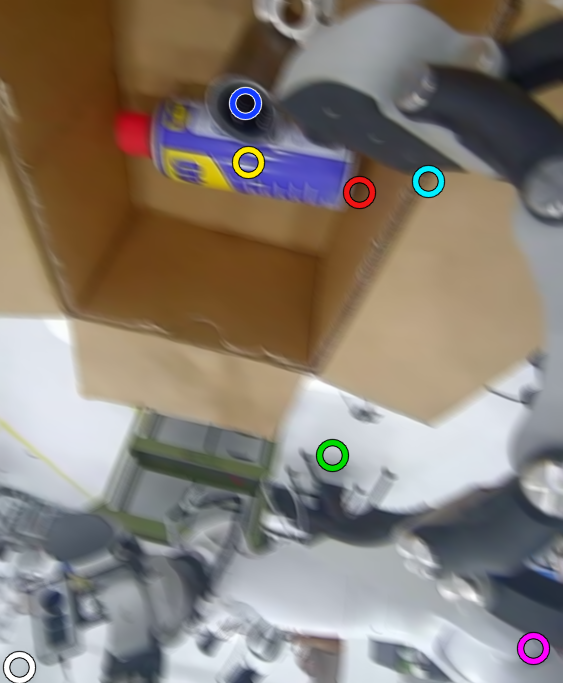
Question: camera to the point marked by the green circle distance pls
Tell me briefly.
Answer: About 251.3 centimeters.

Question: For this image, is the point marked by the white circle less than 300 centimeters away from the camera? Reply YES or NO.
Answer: NO.

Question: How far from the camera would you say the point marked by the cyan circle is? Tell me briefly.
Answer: I'd say 19.8 centimeters.

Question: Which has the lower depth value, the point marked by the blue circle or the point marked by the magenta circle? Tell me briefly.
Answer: the point marked by the blue circle

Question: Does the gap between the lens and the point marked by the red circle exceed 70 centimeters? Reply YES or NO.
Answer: NO.

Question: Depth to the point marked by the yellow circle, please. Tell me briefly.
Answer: Looks like 30.4 centimeters.

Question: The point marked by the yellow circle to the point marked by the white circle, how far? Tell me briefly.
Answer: They're about 618.2 centimeters apart.

